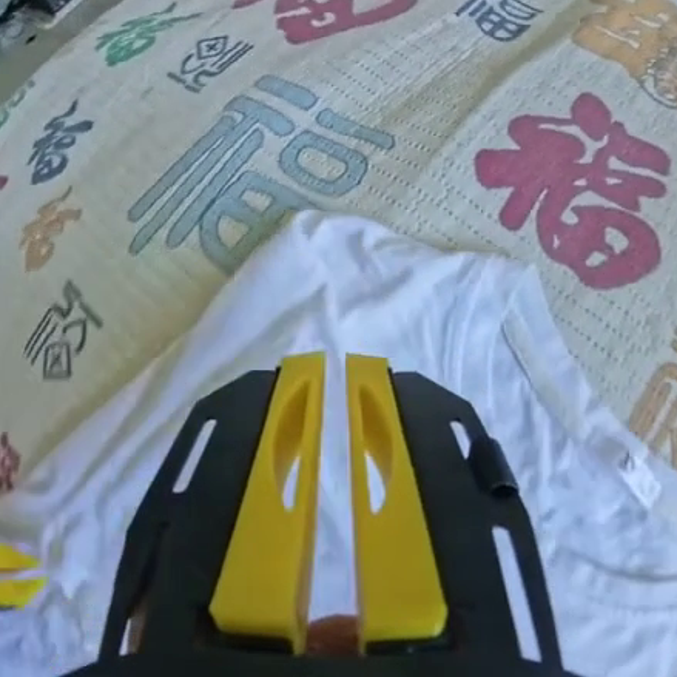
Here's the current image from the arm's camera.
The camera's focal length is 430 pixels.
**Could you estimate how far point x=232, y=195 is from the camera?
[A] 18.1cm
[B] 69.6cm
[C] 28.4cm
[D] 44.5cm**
C

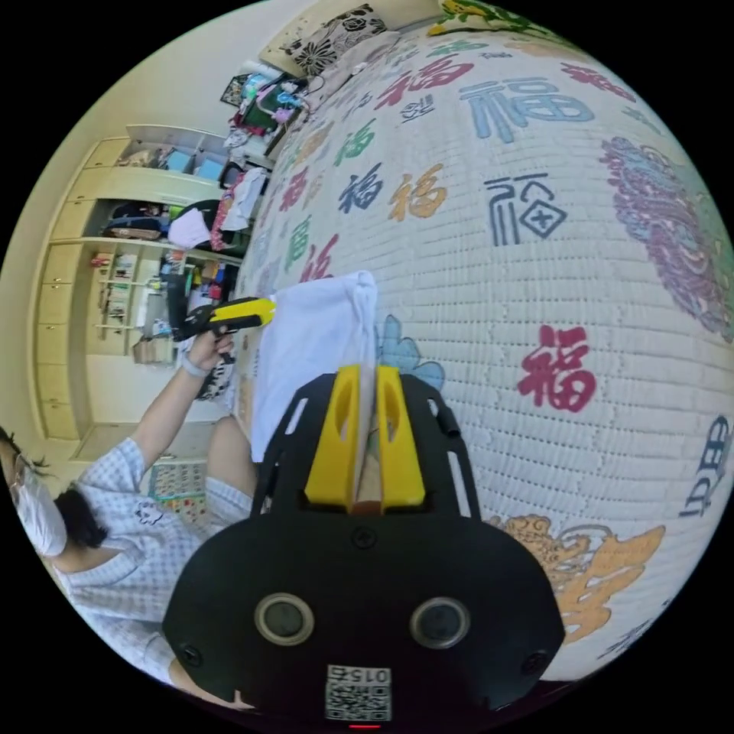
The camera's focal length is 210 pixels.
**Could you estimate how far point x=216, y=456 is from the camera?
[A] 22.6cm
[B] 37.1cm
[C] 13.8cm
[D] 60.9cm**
D

